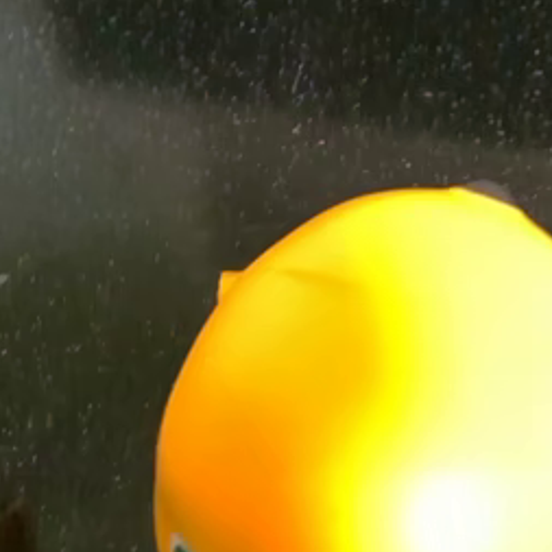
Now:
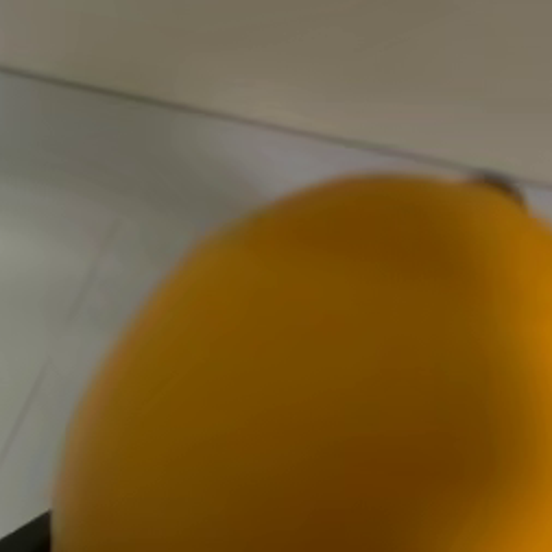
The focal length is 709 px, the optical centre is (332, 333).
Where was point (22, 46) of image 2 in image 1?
out of view
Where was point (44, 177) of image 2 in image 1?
out of view
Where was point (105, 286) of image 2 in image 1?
out of view
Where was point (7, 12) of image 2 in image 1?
out of view
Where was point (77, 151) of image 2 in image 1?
out of view
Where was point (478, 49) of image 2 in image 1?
out of view
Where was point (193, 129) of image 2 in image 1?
out of view
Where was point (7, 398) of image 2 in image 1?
out of view
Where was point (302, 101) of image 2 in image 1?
out of view
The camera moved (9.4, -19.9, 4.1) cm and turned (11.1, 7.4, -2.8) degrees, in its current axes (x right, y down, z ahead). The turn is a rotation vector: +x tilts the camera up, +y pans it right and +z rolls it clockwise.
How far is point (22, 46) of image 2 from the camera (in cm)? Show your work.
In image 1: out of view, so can't triangulate
Estimated depth: about 24.3 cm
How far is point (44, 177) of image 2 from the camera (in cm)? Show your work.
In image 1: out of view, so can't triangulate
Estimated depth: about 22.9 cm
